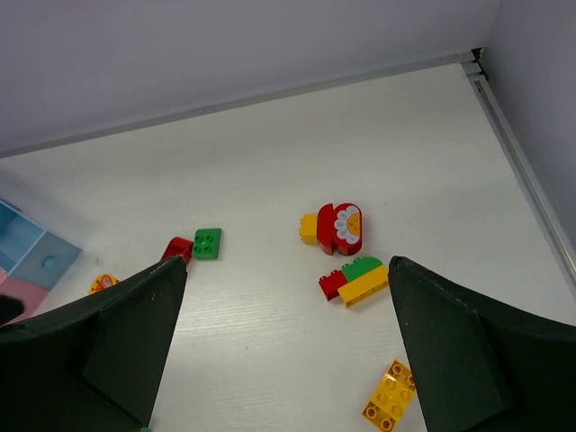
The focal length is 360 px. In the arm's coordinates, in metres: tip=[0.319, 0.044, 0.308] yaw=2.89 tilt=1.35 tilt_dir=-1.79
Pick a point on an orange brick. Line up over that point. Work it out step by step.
Orange brick: pixel (389, 396)
Spot straight below the gripper: (334, 353)
Error right in the image ≈ 0.053 m
Error up in the image ≈ -0.047 m
Image right, in the arm's axes = (cos(yaw), sin(yaw)) = (cos(2.89), sin(2.89)) = (-0.969, 0.249)
Image up, in the arm's axes = (-sin(yaw), cos(yaw)) = (-0.249, -0.969)
Move = error right × image right + error up × image up = 0.053 × (-0.969, 0.249) + (-0.047) × (-0.249, -0.969) = (-0.040, 0.059) m
New position = tip + move = (0.319, 0.044) + (-0.040, 0.059) = (0.279, 0.103) m
Length of the move = √((-0.040)² + 0.059²) = 0.071 m
Lined up before moving (within 0.02 m)? 0.071 ≥ 0.02, so no
